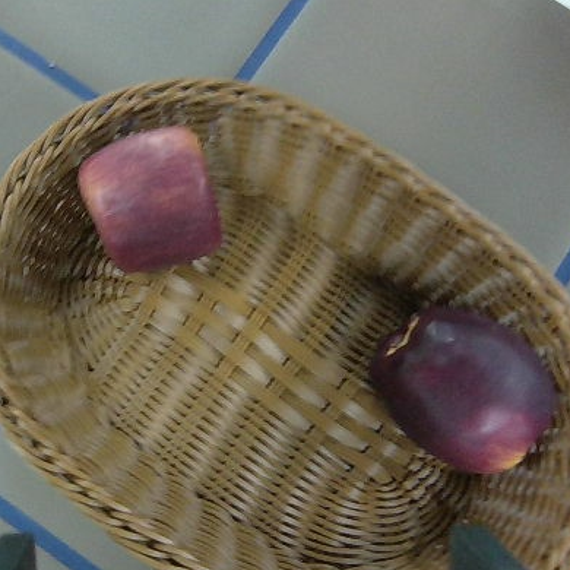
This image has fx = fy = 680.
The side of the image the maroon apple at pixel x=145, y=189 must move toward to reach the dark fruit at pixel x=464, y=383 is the right.
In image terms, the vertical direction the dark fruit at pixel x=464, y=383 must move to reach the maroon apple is up.
